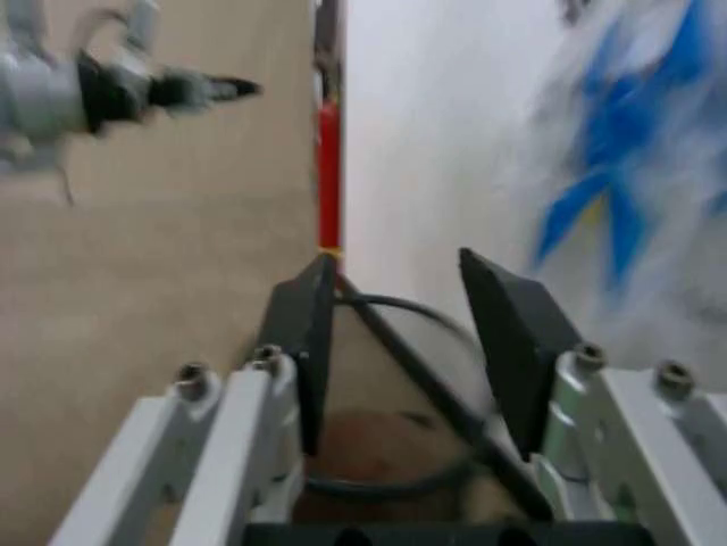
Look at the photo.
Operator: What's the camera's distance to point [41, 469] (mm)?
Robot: Looks like 616 mm.
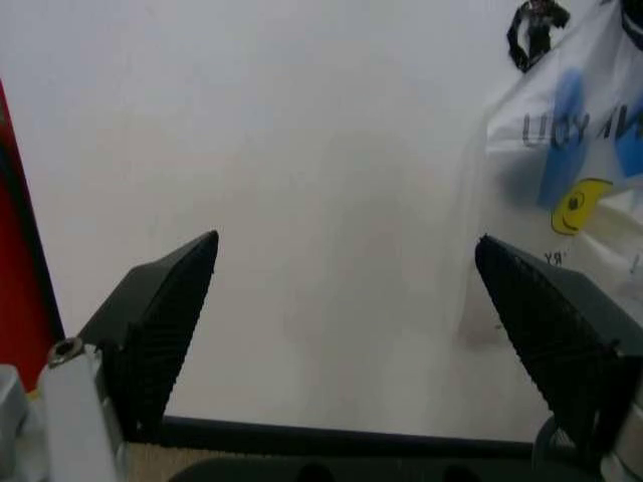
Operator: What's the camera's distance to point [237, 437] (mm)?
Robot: Looks like 589 mm.
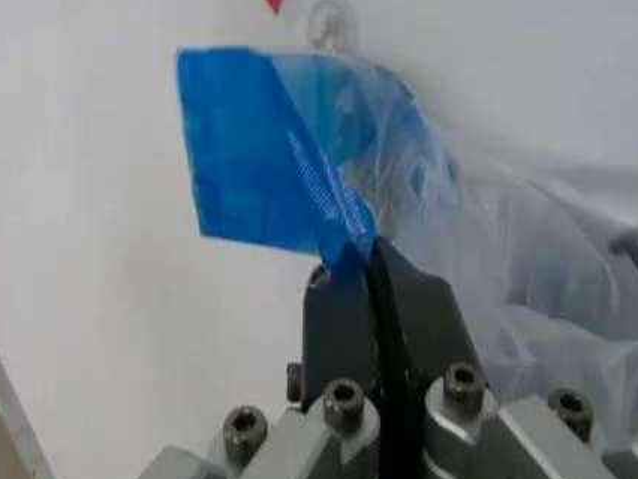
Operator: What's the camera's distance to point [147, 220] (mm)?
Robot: Looks like 493 mm.
